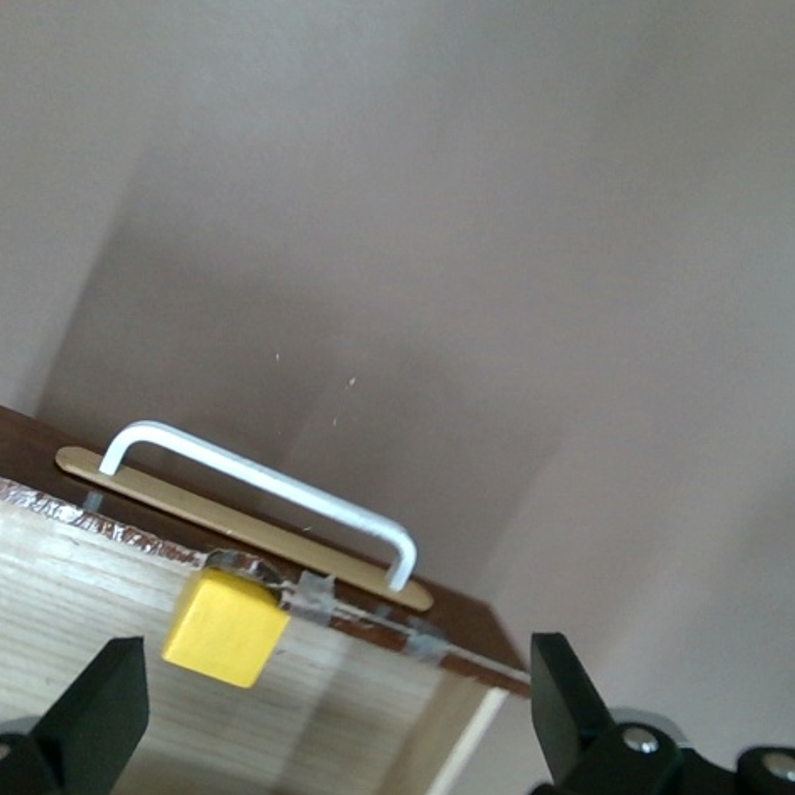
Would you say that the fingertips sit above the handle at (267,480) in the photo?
no
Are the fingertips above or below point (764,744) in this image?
above
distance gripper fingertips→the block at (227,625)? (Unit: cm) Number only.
17.0
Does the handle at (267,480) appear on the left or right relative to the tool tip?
left
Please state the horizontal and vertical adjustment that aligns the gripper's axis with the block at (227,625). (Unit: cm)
6.3 to the left, 6.3 down
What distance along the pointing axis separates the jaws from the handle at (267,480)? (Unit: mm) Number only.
161
